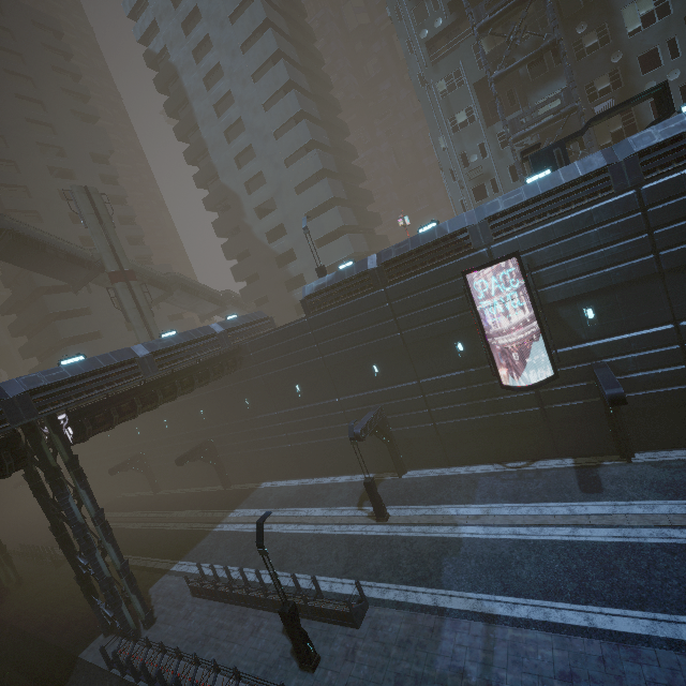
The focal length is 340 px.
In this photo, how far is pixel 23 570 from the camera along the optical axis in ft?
102

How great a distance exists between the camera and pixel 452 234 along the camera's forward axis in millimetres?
18203

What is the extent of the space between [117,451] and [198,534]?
874 inches

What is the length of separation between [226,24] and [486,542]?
49.9 metres

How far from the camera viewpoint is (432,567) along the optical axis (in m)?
14.7

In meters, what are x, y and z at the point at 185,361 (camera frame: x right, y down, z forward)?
(-10.58, 1.26, 23.11)

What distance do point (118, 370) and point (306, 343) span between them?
11.1 m

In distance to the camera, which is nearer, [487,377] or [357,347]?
[487,377]

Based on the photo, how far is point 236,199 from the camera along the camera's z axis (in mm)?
40656

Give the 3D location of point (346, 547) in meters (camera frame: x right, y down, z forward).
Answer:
(0.20, 10.71, 17.98)

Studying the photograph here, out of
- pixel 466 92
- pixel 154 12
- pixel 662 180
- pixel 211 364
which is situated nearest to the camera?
pixel 662 180

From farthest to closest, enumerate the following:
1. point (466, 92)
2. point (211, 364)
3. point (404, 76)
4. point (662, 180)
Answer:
1. point (404, 76)
2. point (466, 92)
3. point (211, 364)
4. point (662, 180)

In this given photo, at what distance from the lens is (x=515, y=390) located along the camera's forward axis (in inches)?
684

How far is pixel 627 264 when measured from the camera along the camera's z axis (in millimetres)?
14969

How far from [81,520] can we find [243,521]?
10.7 m

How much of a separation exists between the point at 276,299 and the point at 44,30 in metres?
50.2

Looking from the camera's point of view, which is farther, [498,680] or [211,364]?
[211,364]

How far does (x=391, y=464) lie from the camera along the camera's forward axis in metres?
23.6

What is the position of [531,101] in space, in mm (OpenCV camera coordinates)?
(13677, -17573, 24938)

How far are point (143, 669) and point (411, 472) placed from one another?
1608 centimetres

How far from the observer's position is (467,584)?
43.7 ft

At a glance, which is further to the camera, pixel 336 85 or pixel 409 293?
pixel 336 85

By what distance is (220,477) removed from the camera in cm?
3153
